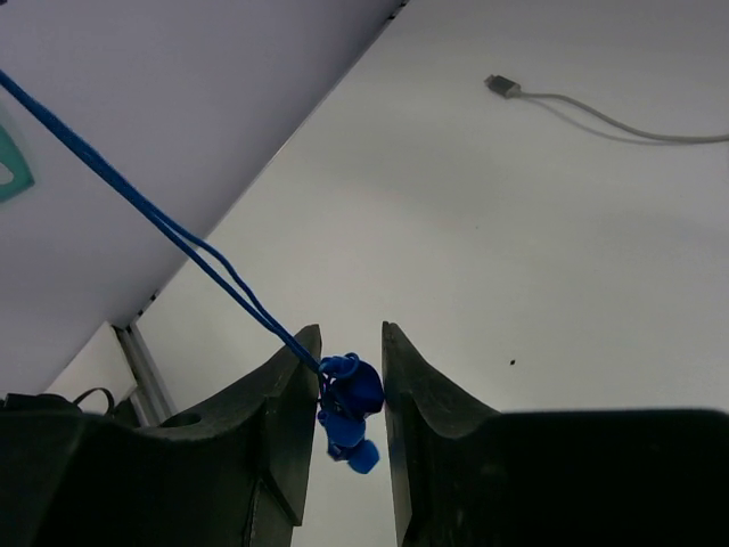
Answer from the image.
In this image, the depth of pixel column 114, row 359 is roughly 625 mm.
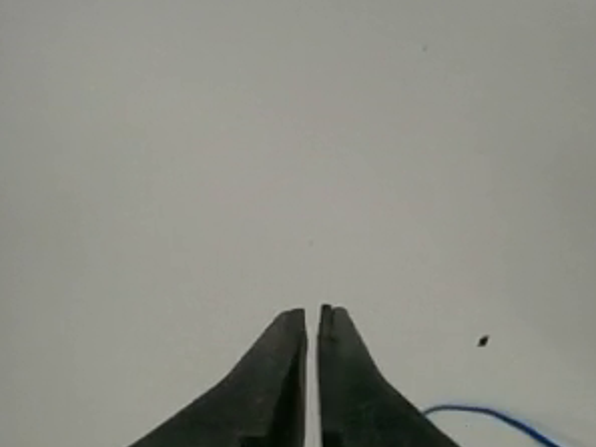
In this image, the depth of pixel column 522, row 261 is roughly 295 mm.
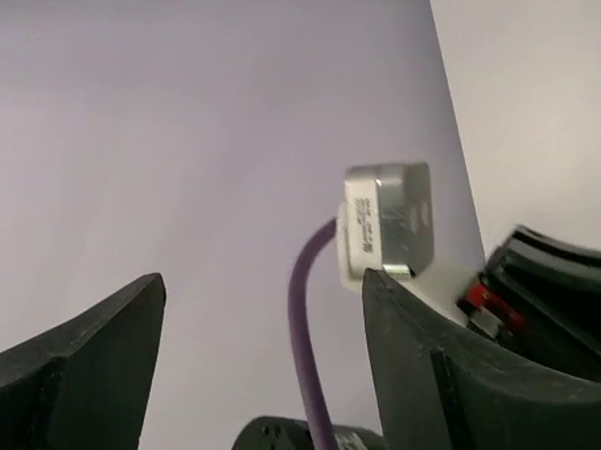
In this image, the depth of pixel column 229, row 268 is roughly 706 mm.
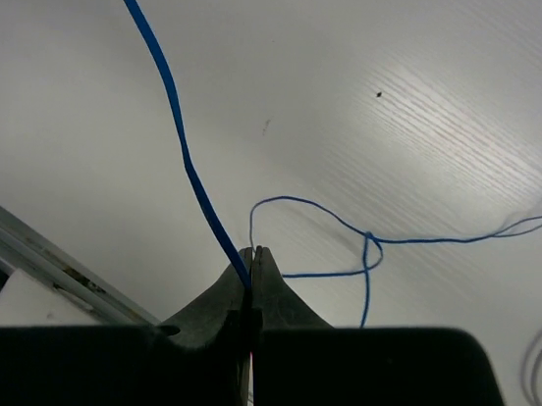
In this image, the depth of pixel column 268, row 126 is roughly 309 mm.
